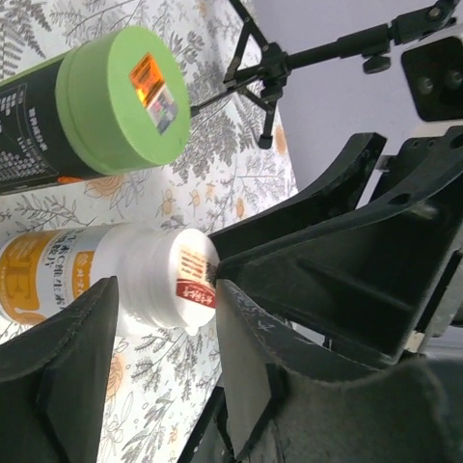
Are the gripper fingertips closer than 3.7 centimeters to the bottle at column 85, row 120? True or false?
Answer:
False
